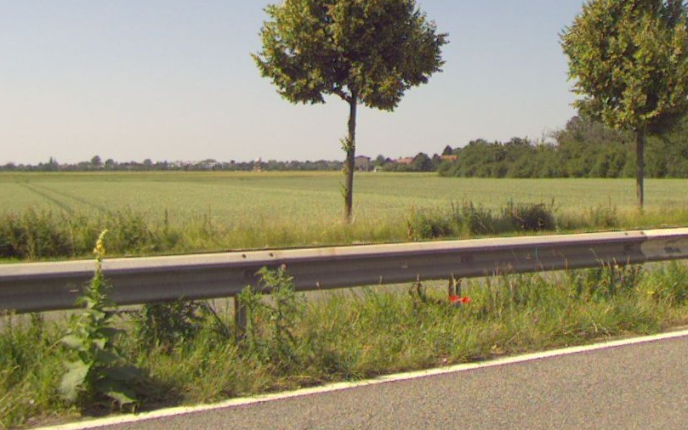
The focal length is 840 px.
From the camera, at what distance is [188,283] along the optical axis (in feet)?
19.7

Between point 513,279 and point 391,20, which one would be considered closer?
point 513,279

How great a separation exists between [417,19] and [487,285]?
18901 millimetres

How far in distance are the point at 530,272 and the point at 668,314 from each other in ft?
4.53

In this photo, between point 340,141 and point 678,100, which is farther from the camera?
point 678,100

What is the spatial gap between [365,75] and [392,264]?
1573 centimetres

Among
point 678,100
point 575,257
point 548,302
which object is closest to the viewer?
point 548,302

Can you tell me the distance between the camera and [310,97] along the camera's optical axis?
2314 cm

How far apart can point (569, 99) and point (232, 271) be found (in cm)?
2564

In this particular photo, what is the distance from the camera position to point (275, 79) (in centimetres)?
2249

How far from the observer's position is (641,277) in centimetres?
915

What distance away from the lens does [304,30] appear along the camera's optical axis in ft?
71.8

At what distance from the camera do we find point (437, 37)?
2462cm

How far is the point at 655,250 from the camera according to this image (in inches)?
332

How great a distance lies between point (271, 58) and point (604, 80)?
41.9 feet

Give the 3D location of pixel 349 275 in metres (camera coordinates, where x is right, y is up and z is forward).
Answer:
(0.05, -0.45, 6.61)

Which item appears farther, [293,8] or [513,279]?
[293,8]

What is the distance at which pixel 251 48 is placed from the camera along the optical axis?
22.4m

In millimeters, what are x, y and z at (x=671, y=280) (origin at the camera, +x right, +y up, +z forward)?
(3547, -667, 9136)

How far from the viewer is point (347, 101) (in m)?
23.9

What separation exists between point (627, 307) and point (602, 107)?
22.3 metres

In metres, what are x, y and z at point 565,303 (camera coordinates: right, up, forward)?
(1.87, -0.71, 7.15)

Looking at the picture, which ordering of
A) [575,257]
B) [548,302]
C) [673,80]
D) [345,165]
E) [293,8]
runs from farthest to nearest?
[673,80] > [345,165] > [293,8] > [575,257] > [548,302]
